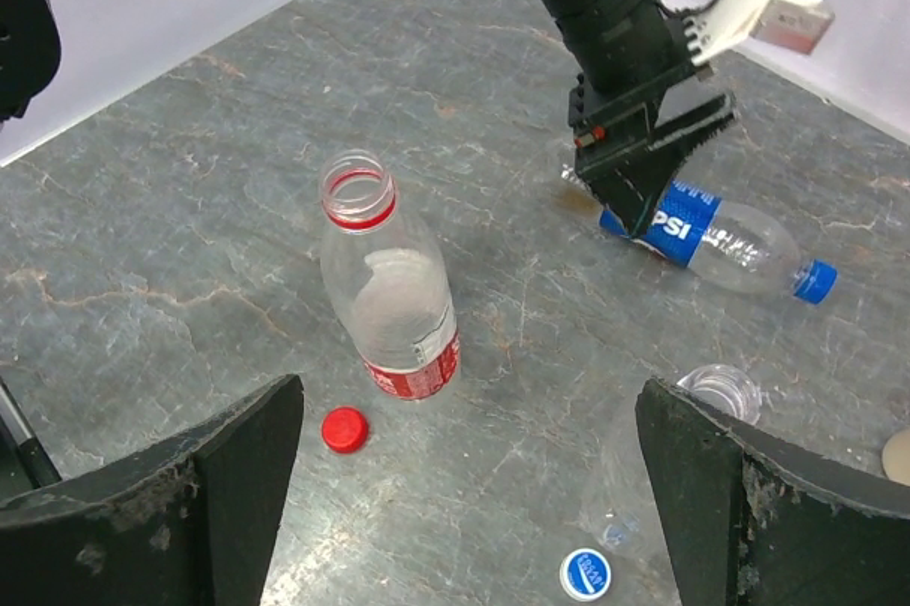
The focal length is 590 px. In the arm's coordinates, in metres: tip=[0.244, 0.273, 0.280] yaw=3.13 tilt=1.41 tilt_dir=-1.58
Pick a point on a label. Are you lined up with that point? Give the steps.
Label: at (416, 385)
Where the gripper would land if lowered straight down: (491, 552)
Error right in the image ≈ -0.042 m
Error up in the image ≈ 0.089 m
Image right, in the arm's axes = (cos(yaw), sin(yaw)) = (cos(3.13), sin(3.13)) = (-1.000, 0.012)
Image up, in the arm's axes = (-sin(yaw), cos(yaw)) = (-0.012, -1.000)
Move = error right × image right + error up × image up = -0.042 × (-1.000, 0.012) + 0.089 × (-0.012, -1.000) = (0.041, -0.090) m
Target = tip + move = (0.244, 0.273) + (0.041, -0.090) = (0.285, 0.183) m
Distance to move = √(0.041² + (-0.090)²) = 0.099 m
Lined up (within 0.02 m)? 0.099 ≥ 0.02, so no
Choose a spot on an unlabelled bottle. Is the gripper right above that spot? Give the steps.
Unlabelled bottle: at (380, 258)
Where the gripper would land if lowered straight down: (491, 552)
Error right in the image ≈ -0.043 m
Error up in the image ≈ 0.099 m
Image right, in the arm's axes = (cos(yaw), sin(yaw)) = (cos(3.13), sin(3.13)) = (-1.000, 0.012)
Image up, in the arm's axes = (-sin(yaw), cos(yaw)) = (-0.012, -1.000)
Move = error right × image right + error up × image up = -0.043 × (-1.000, 0.012) + 0.099 × (-0.012, -1.000) = (0.042, -0.100) m
Target = tip + move = (0.244, 0.273) + (0.042, -0.100) = (0.286, 0.173) m
Distance to move = √(0.042² + (-0.100)²) = 0.108 m
Lined up (within 0.02 m)? 0.108 ≥ 0.02, so no
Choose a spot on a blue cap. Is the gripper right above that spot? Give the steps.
Blue cap: at (813, 288)
Where the gripper would land if lowered straight down: (491, 552)
Error right in the image ≈ 0.236 m
Error up in the image ≈ 0.165 m
Image right, in the arm's axes = (cos(yaw), sin(yaw)) = (cos(3.13), sin(3.13)) = (-1.000, 0.012)
Image up, in the arm's axes = (-sin(yaw), cos(yaw)) = (-0.012, -1.000)
Move = error right × image right + error up × image up = 0.236 × (-1.000, 0.012) + 0.165 × (-0.012, -1.000) = (-0.238, -0.162) m
Target = tip + move = (0.244, 0.273) + (-0.238, -0.162) = (0.006, 0.111) m
Distance to move = √((-0.238)² + (-0.162)²) = 0.288 m
Lined up (within 0.02 m)? 0.288 ≥ 0.02, so no
